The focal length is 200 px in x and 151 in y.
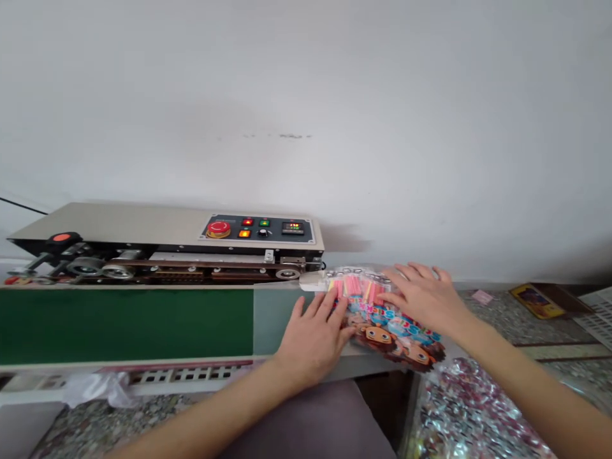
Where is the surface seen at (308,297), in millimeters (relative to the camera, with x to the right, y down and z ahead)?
(4, 172, 380)

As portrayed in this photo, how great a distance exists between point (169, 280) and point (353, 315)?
366 mm

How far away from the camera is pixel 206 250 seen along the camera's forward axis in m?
0.378

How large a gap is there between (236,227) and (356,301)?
1.008 ft

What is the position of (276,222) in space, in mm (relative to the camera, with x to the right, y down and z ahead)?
(-68, -22, 453)

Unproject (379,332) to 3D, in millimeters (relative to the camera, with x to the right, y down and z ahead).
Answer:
(116, 215, 316)

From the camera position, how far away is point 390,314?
1.108 feet

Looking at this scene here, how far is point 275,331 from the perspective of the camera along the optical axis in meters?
0.329

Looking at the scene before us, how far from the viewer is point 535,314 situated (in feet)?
3.520

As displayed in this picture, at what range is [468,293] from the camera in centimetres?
110.9

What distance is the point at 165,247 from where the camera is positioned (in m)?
0.377

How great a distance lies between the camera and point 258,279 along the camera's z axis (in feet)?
1.329

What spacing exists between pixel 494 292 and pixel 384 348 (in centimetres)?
134.7

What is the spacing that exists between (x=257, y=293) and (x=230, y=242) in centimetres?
13.8

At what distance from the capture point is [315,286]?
40.3 centimetres

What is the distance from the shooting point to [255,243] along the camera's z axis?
1.269 ft

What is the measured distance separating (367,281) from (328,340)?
15.8cm
